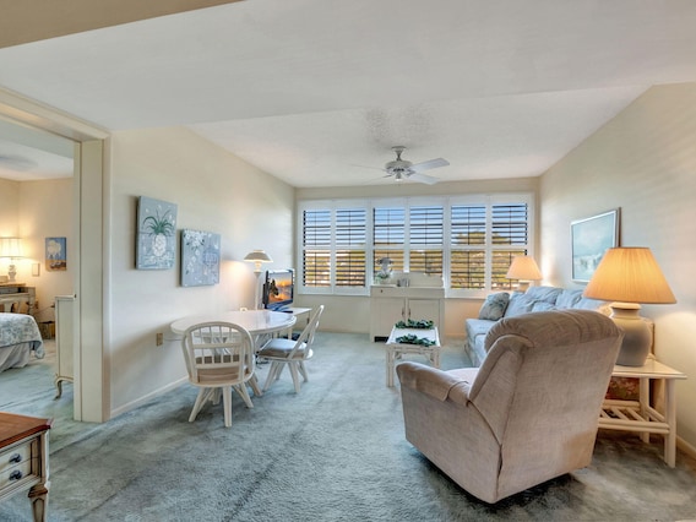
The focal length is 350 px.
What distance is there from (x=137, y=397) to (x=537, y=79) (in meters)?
3.73

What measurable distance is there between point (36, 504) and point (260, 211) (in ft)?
13.4

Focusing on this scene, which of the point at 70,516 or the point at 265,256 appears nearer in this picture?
the point at 70,516

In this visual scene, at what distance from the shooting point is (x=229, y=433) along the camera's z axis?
248cm

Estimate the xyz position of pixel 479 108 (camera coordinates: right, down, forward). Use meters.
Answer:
(1.16, -1.34, 3.03)

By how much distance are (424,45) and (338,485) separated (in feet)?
7.46

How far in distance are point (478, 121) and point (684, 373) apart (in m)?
2.53

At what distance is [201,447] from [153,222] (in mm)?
1927

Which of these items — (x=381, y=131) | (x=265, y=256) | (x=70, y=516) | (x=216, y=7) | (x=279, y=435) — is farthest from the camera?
(x=265, y=256)

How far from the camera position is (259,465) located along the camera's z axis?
2.09 meters

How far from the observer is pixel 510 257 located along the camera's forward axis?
5611 mm

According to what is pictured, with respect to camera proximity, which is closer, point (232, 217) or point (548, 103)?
point (548, 103)

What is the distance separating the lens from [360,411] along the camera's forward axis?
2840mm

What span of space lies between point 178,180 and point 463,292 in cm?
447

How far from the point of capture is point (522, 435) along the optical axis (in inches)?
65.2

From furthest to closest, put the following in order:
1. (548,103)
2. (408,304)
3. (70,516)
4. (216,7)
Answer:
(408,304)
(548,103)
(70,516)
(216,7)

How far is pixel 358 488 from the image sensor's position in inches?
73.8

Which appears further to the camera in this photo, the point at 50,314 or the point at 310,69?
the point at 50,314

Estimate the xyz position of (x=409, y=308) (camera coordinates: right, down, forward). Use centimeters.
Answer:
(94, 72, 523)

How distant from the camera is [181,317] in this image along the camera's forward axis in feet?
11.4

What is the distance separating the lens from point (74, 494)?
184 centimetres

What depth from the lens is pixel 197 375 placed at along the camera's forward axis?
8.63 ft

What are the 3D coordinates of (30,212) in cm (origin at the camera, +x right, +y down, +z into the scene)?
(-509, -77, 561)
